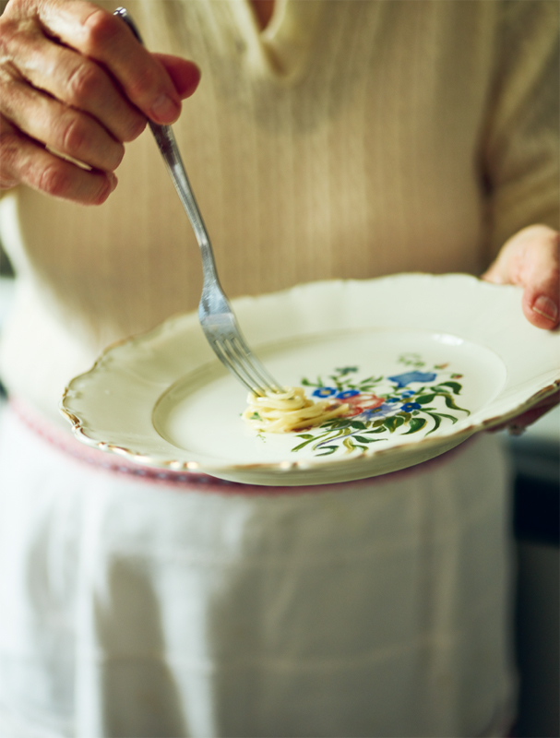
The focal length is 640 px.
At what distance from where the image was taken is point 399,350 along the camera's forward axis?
379mm

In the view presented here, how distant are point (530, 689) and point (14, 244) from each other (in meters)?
0.68

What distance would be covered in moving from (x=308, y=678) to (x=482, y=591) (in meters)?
0.17

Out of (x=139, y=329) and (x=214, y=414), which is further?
(x=139, y=329)

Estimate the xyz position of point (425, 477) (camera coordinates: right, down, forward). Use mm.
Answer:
(115, 85, 506)

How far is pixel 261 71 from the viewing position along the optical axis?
1.53 feet

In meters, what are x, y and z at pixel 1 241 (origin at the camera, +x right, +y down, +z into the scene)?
(-0.23, -0.11, 0.54)

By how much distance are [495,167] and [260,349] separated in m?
0.31

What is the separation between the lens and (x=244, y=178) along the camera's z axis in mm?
488

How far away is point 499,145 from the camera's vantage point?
1.82 feet

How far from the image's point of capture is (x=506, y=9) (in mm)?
507

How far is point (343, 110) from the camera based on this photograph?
0.49 m

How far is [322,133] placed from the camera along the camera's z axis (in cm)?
50

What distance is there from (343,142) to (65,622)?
0.44m

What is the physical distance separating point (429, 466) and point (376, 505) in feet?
0.18

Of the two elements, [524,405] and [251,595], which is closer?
[524,405]

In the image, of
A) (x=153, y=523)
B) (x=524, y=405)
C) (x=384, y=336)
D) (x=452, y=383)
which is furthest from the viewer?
(x=153, y=523)

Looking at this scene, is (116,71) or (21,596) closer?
(116,71)

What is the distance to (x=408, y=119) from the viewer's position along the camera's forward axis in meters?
0.50

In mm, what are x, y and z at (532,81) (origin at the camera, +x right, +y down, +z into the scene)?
(201, -228, 511)

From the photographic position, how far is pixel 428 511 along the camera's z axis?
51 cm

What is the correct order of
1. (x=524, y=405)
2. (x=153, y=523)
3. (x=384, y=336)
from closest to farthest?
(x=524, y=405) → (x=384, y=336) → (x=153, y=523)

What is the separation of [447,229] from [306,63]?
167 mm
